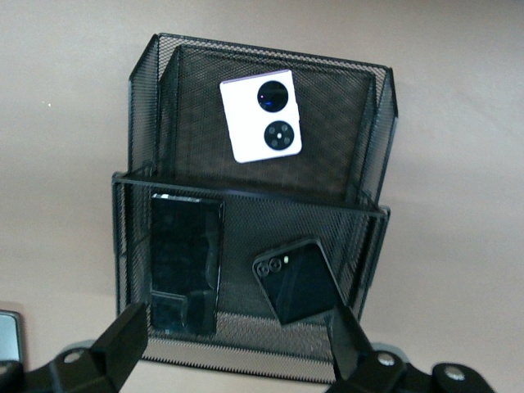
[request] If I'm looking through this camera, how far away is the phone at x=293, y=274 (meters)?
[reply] Somewhere near 0.314 meters.
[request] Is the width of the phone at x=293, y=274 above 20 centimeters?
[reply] no
